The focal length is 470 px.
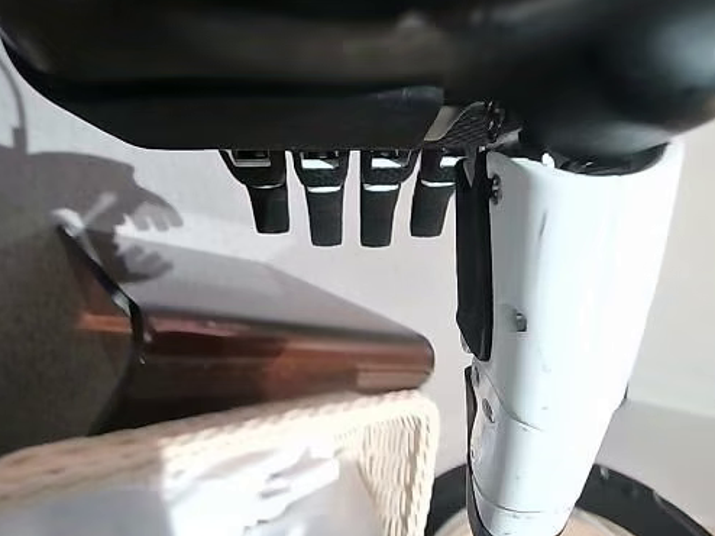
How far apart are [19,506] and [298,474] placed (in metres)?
0.14

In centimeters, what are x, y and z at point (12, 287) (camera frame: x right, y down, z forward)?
(-36.5, 2.1, 49.2)

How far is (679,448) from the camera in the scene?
113.4 cm

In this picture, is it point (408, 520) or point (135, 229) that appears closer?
point (408, 520)

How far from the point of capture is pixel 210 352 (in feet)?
0.93

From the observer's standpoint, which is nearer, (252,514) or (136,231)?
(252,514)

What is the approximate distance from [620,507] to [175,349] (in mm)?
458

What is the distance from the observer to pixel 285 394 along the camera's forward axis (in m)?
0.32

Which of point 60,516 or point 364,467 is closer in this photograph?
point 60,516

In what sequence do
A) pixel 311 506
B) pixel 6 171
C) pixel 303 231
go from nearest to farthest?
pixel 311 506 < pixel 6 171 < pixel 303 231

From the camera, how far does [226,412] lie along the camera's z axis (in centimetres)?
29.3

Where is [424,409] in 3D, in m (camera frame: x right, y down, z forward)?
(0.047, 0.100, 0.331)

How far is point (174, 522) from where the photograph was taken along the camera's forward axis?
0.23 m

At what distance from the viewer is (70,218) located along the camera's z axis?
1.699ft

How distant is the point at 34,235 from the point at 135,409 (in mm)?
340

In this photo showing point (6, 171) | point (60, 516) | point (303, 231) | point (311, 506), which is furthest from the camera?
point (303, 231)

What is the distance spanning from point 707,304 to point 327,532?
1.44 meters

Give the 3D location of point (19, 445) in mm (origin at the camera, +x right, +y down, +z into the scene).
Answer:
(-365, 192, 500)

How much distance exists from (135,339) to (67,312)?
32.2cm

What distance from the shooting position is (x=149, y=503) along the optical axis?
224mm

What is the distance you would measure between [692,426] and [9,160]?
5.155ft

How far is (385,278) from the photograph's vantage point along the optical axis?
809mm

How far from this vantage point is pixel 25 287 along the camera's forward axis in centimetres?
49.9
